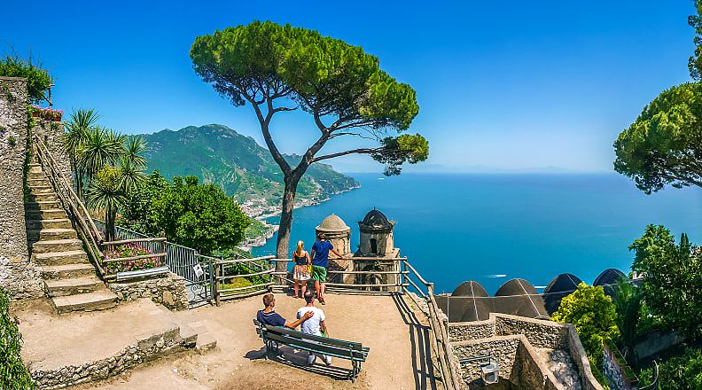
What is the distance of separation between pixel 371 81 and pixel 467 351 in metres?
12.5

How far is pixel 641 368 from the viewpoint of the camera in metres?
15.9

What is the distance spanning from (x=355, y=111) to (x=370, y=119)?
86cm

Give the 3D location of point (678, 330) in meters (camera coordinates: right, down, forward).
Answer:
(11.07, 4.57, 13.56)

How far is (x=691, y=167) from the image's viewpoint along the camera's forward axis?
57.1 ft

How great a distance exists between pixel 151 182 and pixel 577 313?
1906 cm

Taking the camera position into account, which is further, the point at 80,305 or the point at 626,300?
the point at 626,300

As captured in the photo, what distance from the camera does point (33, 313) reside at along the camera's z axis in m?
7.79

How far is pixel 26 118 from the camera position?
8.22 meters

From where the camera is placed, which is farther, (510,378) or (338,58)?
(338,58)

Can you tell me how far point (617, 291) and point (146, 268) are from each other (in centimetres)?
1820

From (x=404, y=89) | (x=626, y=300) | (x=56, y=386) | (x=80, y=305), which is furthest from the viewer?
(x=404, y=89)

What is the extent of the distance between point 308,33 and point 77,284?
14271mm

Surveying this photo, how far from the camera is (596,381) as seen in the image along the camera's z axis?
12.3 meters

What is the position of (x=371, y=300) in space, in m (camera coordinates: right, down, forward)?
(0.58, 2.96, 11.20)

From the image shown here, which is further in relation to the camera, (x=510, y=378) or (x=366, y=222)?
(x=366, y=222)

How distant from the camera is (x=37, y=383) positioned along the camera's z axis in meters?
5.72

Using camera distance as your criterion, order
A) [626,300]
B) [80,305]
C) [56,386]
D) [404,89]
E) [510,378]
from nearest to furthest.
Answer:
[56,386], [80,305], [510,378], [626,300], [404,89]

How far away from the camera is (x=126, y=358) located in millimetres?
6629

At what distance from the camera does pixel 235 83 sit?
19609mm

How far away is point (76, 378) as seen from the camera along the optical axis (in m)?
6.06

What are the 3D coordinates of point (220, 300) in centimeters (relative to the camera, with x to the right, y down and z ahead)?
(-348, 279, 1066)

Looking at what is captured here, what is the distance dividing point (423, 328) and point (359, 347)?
10.2 feet
